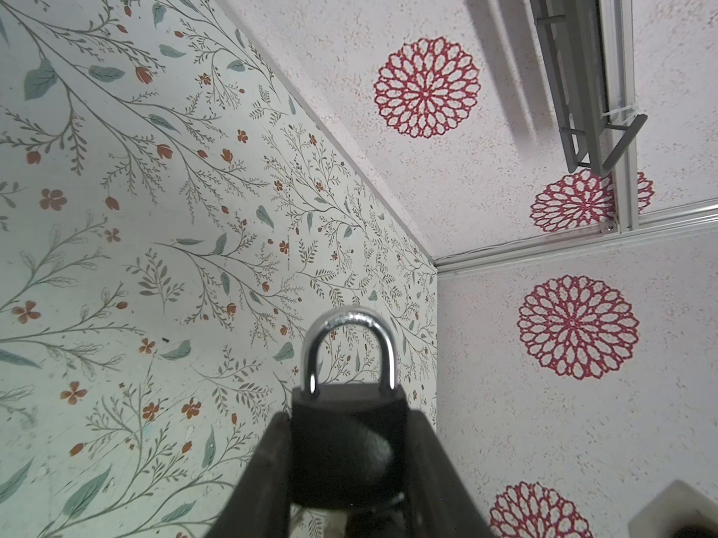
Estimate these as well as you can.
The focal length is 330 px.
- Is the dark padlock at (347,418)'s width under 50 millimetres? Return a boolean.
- True
